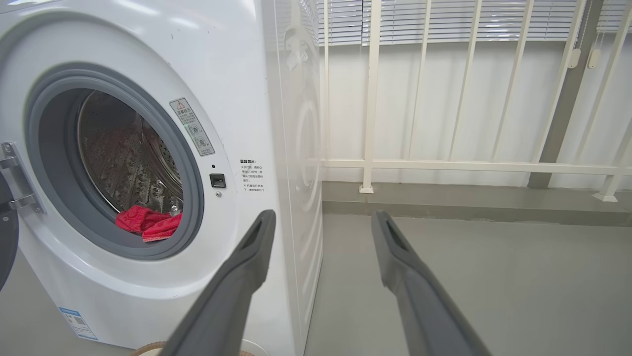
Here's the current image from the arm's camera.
**Question:** What is the depth value of the washing machine seen at column 237, row 73 in centimetres? Roughly is fine. Reply in plain English.
**Answer:** Its depth is about 28 centimetres.

**Question:** Determine the additional camera distance of the surface at column 364, row 58 over the surface at column 158, row 215. Report lengths in centimetres. Roughly is fine. Reply in plain English.
**Answer:** That's about 57 centimetres.

**Question:** From this vantage point, how far off is the surface at column 294, row 271 in centimetres? Roughly is fine. Reply in plain English.
**Answer:** Looks like 42 centimetres.

**Question:** As seen in the photo, which lies farther from the camera: the surface at column 68, row 297 or the surface at column 418, row 215? Reply in plain English.
**Answer:** The surface at column 418, row 215 is deeper.

**Question:** From the camera's point of view, how much farther is the surface at column 520, row 197 than the surface at column 253, row 333 in centimetres? Roughly is fine. Reply in plain English.
**Answer:** Estimated 73 centimetres.

**Question:** how far apart the washing machine seen at column 237, row 73 and the surface at column 520, row 197
Report lengths in centimetres. Roughly is fine. Reply in plain English.
**Answer:** About 144 centimetres.

